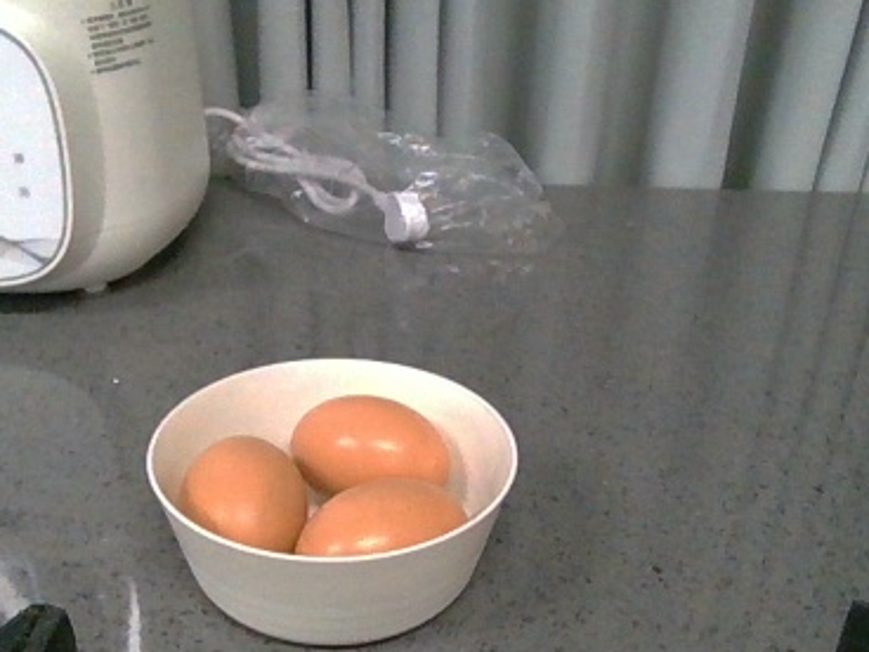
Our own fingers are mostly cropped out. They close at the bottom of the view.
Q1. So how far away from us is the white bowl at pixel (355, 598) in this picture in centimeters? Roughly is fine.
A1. 27

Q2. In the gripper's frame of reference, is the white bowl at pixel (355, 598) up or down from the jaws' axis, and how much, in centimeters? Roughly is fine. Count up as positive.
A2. -11

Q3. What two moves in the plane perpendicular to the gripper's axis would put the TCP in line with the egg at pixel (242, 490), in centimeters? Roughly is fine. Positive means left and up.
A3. (5, -10)

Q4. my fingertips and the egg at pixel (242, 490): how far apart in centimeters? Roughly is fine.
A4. 20

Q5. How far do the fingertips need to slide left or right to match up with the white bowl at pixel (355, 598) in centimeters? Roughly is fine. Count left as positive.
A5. 1

